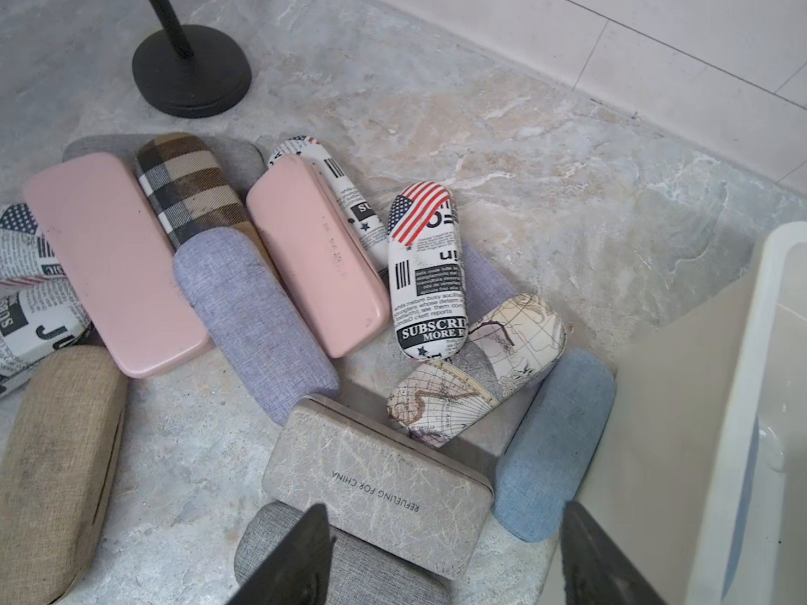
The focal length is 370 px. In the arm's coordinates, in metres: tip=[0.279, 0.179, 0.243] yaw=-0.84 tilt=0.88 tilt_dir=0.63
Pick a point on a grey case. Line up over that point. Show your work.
Grey case: pixel (375, 490)
Going straight down, the gripper lands at: (410, 494)
Offset right in the image ≈ -0.025 m
Offset up in the image ≈ 0.002 m
Image right, in the arm's axes = (cos(yaw), sin(yaw)) = (cos(-0.84), sin(-0.84)) = (0.667, -0.745)
Image up, in the arm's axes = (-sin(yaw), cos(yaw)) = (0.745, 0.667)
Move = offset right × image right + offset up × image up = -0.025 × (0.667, -0.745) + 0.002 × (0.745, 0.667) = (-0.015, 0.020) m
Target = tip + move = (0.279, 0.179) + (-0.015, 0.020) = (0.264, 0.199) m
Length of the move = √((-0.015)² + 0.020²) = 0.025 m
Lined up to begin with (within 0.02 m)? 0.025 ≥ 0.02, so no
